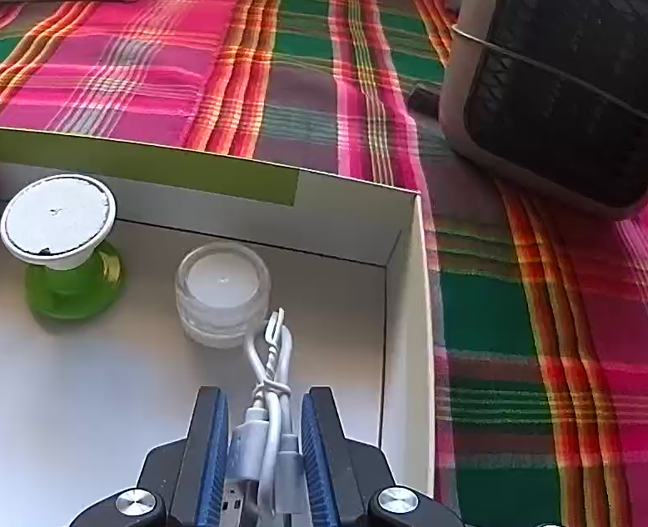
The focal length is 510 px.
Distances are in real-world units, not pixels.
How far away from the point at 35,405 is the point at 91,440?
20mm

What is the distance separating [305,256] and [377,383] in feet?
0.167

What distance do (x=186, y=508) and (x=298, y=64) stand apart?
252mm

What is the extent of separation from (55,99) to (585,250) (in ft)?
0.861

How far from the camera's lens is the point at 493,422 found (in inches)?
5.84

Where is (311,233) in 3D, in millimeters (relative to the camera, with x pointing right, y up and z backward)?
(-4, 10, -167)

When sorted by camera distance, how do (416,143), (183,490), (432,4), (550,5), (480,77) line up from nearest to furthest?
(183,490)
(550,5)
(480,77)
(416,143)
(432,4)

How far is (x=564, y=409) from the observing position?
155 mm

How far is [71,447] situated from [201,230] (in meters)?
0.084

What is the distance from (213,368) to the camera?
0.464ft

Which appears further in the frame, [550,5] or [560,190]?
[560,190]

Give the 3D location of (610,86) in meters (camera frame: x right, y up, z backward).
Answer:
(0.119, 0.071, -0.177)

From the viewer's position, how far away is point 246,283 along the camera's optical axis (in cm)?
14.1

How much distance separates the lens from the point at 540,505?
0.131 meters

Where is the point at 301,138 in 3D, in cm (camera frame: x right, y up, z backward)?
(-1.0, 5.6, -22.6)

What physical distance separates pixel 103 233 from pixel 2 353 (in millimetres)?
51

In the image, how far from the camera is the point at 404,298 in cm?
14.6

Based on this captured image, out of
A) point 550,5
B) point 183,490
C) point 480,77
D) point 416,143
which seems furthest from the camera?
point 416,143

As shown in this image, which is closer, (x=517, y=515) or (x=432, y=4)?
(x=517, y=515)

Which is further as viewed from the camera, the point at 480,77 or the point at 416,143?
the point at 416,143

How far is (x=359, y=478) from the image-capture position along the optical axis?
0.085 meters

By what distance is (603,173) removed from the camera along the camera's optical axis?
20.1cm

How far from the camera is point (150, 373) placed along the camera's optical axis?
5.36 inches
